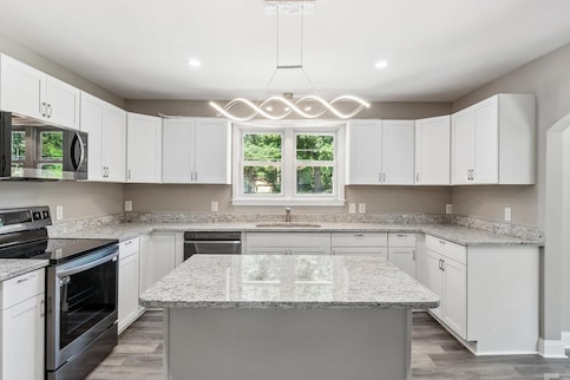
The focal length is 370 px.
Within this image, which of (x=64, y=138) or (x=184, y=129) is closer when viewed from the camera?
(x=64, y=138)

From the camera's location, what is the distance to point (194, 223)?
4583mm

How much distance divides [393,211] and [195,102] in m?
2.89

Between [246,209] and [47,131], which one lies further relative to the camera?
[246,209]

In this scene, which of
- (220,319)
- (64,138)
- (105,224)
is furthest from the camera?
(105,224)

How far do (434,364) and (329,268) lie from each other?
4.89ft

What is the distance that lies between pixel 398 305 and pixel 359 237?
261cm

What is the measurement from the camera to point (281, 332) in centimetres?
171

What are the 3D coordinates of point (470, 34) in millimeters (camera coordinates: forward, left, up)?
(2690, -1349, 1129)

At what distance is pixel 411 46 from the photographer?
294cm

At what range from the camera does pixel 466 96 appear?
4.37 meters

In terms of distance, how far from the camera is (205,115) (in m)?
4.71

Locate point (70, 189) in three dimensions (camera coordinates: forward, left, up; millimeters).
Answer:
(3579, 2063, 5)

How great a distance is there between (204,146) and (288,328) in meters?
3.14

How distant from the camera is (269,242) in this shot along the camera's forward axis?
403 centimetres

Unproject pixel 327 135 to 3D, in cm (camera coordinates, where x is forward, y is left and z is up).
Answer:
(489, -56, 72)

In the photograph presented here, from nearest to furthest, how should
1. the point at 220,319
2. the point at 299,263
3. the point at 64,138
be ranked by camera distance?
the point at 220,319 < the point at 299,263 < the point at 64,138

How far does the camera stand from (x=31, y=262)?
217 cm

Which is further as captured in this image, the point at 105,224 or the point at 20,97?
the point at 105,224

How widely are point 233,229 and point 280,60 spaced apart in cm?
181

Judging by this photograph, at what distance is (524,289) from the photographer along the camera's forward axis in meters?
3.05

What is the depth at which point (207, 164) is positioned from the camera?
4.46 metres

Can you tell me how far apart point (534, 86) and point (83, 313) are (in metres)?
4.06
